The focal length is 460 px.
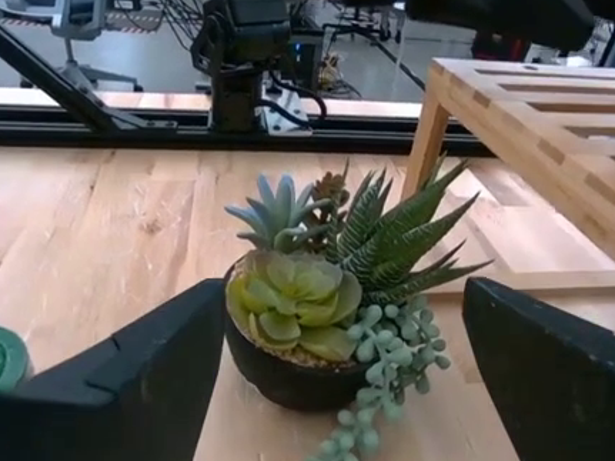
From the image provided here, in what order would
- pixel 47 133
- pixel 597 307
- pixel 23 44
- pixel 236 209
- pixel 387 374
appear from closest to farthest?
pixel 387 374 → pixel 236 209 → pixel 597 307 → pixel 23 44 → pixel 47 133

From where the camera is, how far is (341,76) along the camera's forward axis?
3.39 metres

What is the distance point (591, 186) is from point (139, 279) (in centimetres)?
28.3

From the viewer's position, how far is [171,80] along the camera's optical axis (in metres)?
2.53

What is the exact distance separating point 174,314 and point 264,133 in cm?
44.9

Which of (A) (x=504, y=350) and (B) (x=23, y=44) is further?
(B) (x=23, y=44)

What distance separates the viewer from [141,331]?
76mm

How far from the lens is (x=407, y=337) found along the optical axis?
227mm

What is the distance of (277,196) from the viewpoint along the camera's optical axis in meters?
0.25

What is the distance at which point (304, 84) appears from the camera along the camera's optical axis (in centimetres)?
254.5

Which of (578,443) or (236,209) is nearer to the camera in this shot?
(578,443)

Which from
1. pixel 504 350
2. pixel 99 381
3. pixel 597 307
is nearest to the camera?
pixel 99 381

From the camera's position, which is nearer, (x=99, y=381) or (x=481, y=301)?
(x=99, y=381)

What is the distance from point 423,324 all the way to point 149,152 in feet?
1.22

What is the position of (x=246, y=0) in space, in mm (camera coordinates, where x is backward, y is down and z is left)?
(-436, -220, 59)

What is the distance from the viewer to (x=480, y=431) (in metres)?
0.25

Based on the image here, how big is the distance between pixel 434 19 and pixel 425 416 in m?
0.21

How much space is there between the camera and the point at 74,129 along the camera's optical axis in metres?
0.48

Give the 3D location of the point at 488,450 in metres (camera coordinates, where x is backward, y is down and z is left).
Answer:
(-0.246, 0.116, -0.096)

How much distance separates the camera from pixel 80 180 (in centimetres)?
43.1

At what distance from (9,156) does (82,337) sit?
27.6 centimetres

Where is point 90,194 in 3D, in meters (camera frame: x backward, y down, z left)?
(-0.414, -0.032, 0.196)

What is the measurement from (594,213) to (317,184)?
0.14 metres
